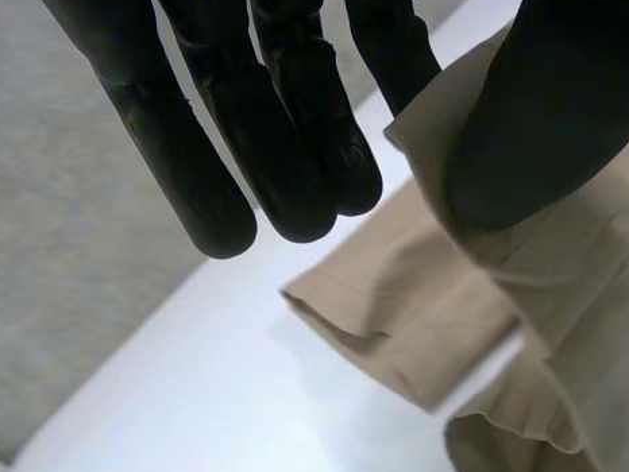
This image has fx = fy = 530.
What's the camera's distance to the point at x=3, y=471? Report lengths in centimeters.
It's about 74.7 centimeters away.
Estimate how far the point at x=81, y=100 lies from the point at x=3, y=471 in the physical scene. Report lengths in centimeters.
They're about 51.3 centimeters apart.
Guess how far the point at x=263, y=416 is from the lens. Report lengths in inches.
Estimated at 19.1 inches.
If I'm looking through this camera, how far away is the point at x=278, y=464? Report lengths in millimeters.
Close to 432 millimeters.
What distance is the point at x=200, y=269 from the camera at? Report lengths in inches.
About 32.2 inches.
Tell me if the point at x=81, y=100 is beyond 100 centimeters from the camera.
No.
